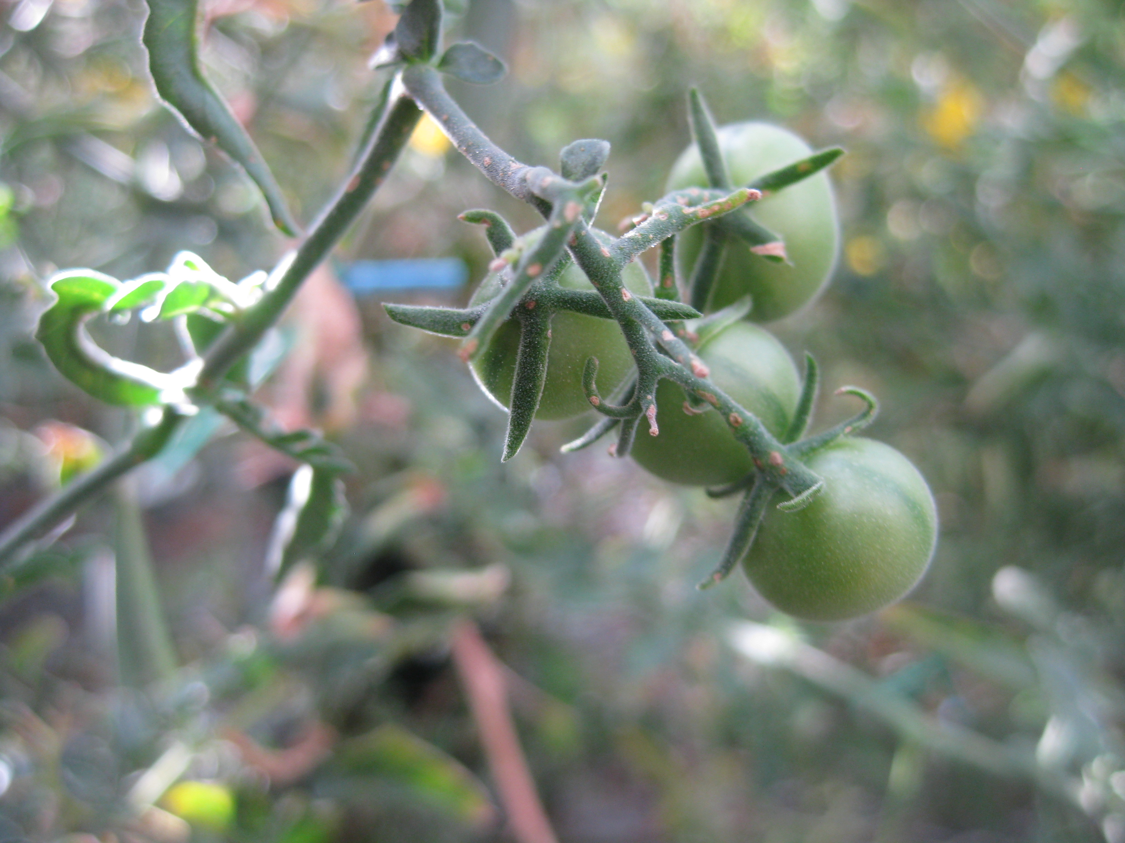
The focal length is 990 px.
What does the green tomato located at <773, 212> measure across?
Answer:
2.0 cm.
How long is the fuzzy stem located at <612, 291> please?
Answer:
5.4 cm.
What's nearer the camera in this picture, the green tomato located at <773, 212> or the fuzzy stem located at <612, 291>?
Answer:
The fuzzy stem.
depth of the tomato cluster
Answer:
11.1 cm.
